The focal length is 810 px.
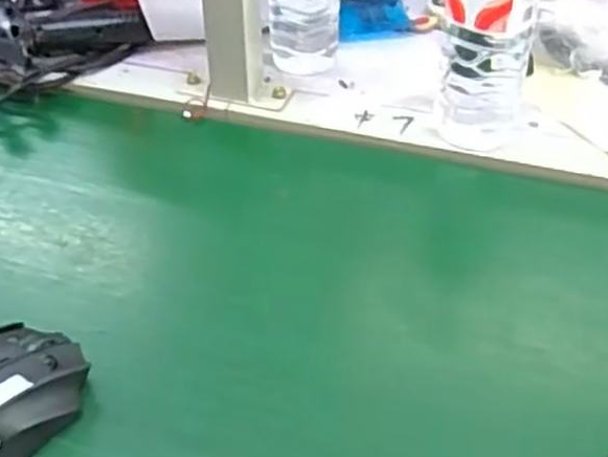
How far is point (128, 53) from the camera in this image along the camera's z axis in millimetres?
788

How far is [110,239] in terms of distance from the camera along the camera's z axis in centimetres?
59.8

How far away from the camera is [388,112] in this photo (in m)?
0.702

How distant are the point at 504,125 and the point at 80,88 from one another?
0.378 meters

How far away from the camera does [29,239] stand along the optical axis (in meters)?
0.589

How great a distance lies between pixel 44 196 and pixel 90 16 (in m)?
0.216

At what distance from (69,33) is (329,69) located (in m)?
0.241

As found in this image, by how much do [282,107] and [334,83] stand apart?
0.216 ft

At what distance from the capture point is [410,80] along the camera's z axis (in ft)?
2.412

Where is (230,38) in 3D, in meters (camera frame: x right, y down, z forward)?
(-0.061, -0.158, 0.669)

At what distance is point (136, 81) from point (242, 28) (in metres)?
0.130

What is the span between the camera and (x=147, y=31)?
77.1cm

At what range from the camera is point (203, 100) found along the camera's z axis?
0.714 meters

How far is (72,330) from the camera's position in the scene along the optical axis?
52.4cm

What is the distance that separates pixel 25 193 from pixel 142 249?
11.1 centimetres

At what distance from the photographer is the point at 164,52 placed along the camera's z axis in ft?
2.574

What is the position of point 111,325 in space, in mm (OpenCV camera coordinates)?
(-127, 63, 539)

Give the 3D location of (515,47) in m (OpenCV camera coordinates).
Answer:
(0.158, -0.135, 0.602)
